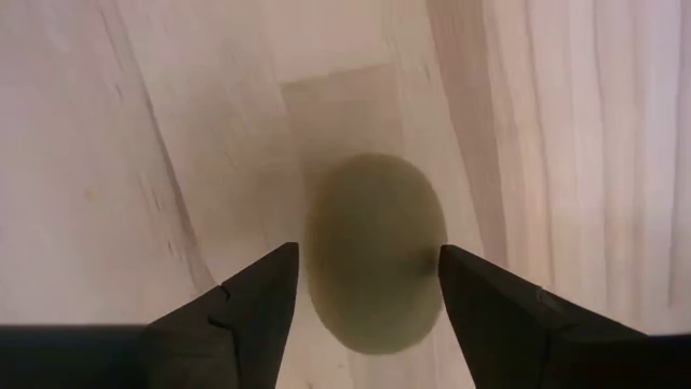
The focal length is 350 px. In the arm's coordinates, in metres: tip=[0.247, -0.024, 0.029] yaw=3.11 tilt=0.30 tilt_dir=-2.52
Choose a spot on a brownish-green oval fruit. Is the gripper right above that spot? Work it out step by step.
Brownish-green oval fruit: pixel (375, 223)
Where the gripper would land: (343, 223)
Error right in the image ≈ 0.014 m
Error up in the image ≈ -0.001 m
Image right, in the arm's axes = (cos(yaw), sin(yaw)) = (cos(3.11), sin(3.11)) = (-1.000, 0.032)
Image up, in the arm's axes = (-sin(yaw), cos(yaw)) = (-0.032, -1.000)
Move = error right × image right + error up × image up = 0.014 × (-1.000, 0.032) + (-0.001) × (-0.032, -1.000) = (-0.014, 0.001) m
New position = tip + move = (0.247, -0.024) + (-0.014, 0.001) = (0.233, -0.023) m
Distance to move = √((-0.014)² + 0.001²) = 0.014 m
Lined up (within 0.02 m)? 0.014 < 0.02, so yes
